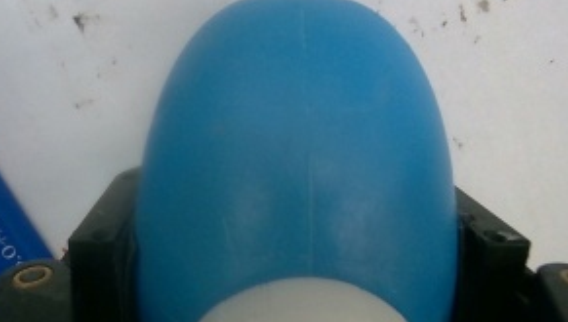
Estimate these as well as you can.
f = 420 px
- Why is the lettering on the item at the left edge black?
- It isn't black; the lettering is white.
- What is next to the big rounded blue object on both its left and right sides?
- Black gripper parts are next to it on both sides.
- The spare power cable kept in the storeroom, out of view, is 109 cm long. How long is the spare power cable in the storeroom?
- 109 cm
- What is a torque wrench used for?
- Tightening bolts to a set torque
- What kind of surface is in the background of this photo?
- A whitish surface with dark specks
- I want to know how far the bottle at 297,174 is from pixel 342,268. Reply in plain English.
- ~0.017 m
